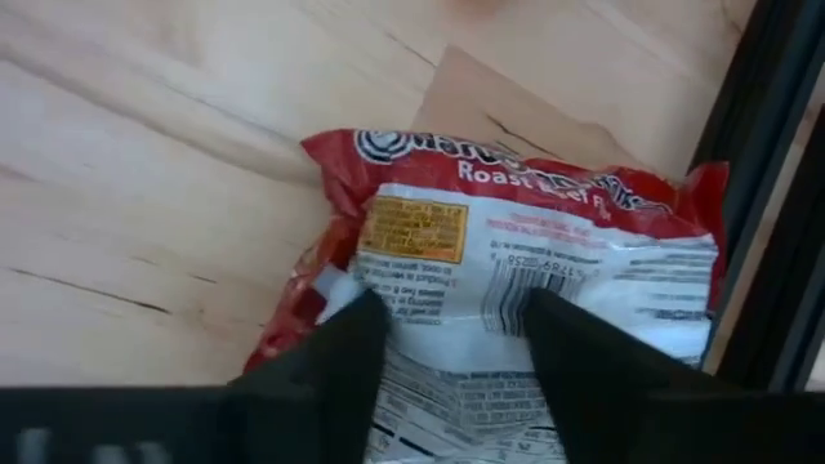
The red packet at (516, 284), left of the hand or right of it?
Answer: Right
